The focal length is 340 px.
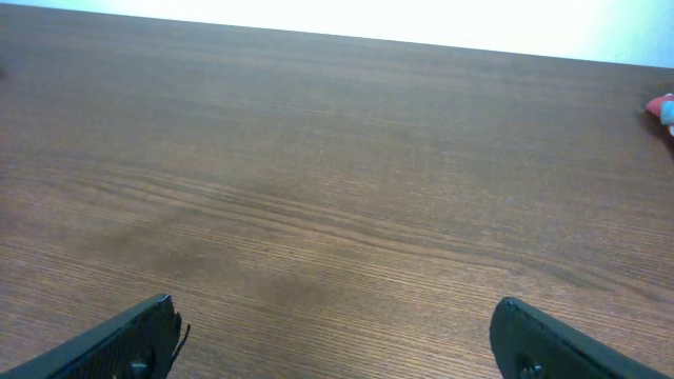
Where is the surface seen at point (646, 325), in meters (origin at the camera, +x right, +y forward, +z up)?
(0.212, 0.230, -0.093)

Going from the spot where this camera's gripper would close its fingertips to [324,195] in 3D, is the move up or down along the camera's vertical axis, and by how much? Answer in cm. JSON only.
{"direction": "up", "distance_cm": 2.8}

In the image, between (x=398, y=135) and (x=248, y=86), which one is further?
(x=248, y=86)

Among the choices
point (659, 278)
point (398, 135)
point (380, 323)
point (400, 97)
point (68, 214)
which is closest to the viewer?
point (380, 323)

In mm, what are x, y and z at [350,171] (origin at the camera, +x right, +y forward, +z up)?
(16, 338, 17)

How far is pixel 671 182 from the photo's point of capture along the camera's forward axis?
1.087 feet

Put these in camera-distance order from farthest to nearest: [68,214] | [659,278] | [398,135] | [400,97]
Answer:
1. [400,97]
2. [398,135]
3. [68,214]
4. [659,278]

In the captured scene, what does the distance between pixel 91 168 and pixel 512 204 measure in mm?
406

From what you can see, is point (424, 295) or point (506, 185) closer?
point (424, 295)

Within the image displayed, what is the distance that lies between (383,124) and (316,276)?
0.209 meters

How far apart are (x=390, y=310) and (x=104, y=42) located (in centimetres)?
61.2

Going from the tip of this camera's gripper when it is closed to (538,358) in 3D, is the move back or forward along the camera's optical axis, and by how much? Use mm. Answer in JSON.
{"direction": "back", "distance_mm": 20}

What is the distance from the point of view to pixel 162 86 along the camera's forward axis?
45.2 cm

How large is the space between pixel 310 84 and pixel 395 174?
19.8cm

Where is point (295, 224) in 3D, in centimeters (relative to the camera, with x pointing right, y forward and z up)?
(-3.3, 29.0, -3.1)

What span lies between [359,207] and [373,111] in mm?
160

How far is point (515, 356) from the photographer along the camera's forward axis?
84 mm

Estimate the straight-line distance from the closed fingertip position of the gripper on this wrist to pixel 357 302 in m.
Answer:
0.154

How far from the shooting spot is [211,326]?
0.746 ft

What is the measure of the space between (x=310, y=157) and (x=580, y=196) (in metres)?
0.261

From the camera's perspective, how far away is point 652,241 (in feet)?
0.919

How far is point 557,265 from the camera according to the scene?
0.864 ft

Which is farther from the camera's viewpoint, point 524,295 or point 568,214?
point 568,214

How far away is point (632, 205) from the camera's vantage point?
12.16 inches

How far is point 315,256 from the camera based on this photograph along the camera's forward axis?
0.267 m

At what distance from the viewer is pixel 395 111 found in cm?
41.6

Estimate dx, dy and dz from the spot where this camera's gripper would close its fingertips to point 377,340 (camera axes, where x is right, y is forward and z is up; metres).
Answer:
(0.029, 0.127, -0.064)
